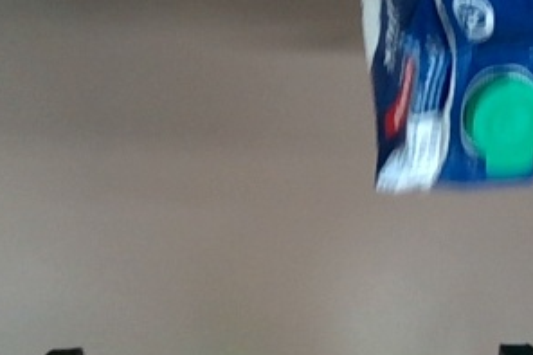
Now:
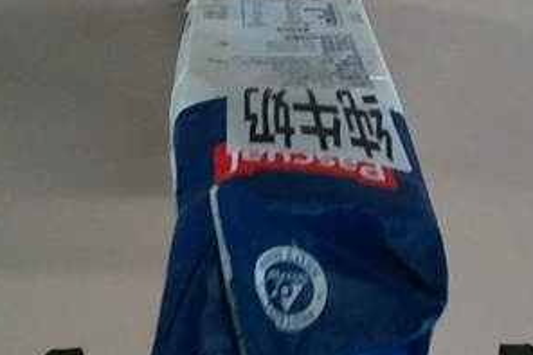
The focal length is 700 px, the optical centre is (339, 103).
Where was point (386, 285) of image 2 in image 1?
[529, 20]
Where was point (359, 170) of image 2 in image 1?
out of view
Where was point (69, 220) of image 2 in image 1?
[263, 70]
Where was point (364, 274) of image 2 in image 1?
[516, 14]
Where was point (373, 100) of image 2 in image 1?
out of view
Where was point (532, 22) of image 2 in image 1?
out of view
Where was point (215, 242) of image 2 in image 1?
out of view
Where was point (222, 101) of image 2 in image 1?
out of view
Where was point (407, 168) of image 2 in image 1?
out of view
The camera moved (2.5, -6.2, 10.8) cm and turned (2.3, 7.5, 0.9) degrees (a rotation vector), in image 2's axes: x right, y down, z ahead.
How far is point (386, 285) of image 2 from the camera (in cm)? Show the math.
Match in image 1: (529, 20)
Lens distortion: small
Corrected for the turn = (529, 20) rotated by (-2.3, -7.5, -0.9) degrees = (432, 48)
Shift in y = 48 - 285 = -237 px
Pixels from centre = 48 - 103 = -55 px
Depth = (focal length * move down - pixels from centre * move ahead) / shift = (700 * (-6.2) - (-55) * 10.8) / (-237) = (-4340 - (-594)) / (-237) = -3746 / (-237) = 15.8 cm
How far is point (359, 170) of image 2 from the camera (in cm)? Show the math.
Match in image 1: out of view, so can't triangulate
Depth by eye ~ 18.0 cm
